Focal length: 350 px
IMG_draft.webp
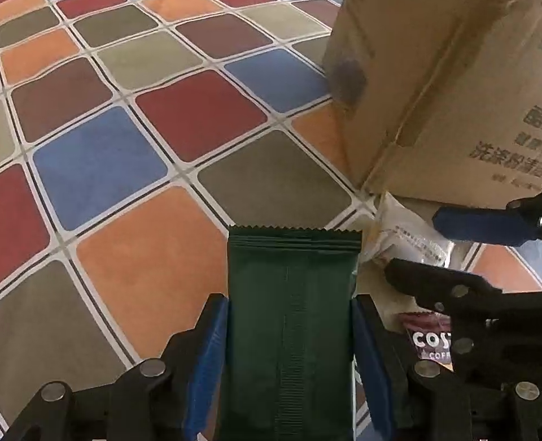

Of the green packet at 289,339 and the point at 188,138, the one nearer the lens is the green packet at 289,339.
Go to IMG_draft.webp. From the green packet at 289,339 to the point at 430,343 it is 84 mm.
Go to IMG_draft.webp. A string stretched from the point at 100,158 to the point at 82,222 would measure 42 mm.
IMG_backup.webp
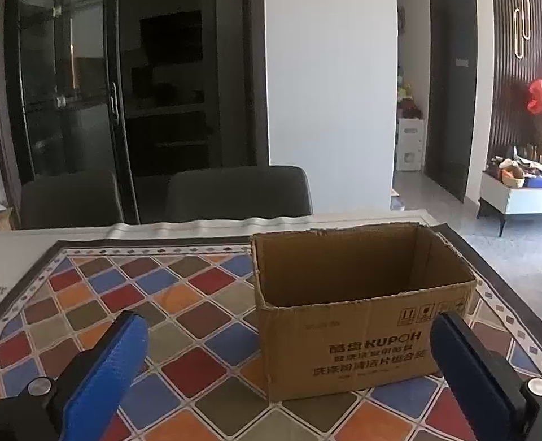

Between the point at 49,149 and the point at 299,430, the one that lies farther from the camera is the point at 49,149.
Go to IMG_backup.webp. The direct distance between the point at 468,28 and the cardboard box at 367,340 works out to 3141 mm.
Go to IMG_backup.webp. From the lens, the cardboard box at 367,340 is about 328 mm away.
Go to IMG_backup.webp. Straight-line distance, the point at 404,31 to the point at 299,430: 4302 mm.
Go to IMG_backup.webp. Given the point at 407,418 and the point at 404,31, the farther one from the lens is the point at 404,31.
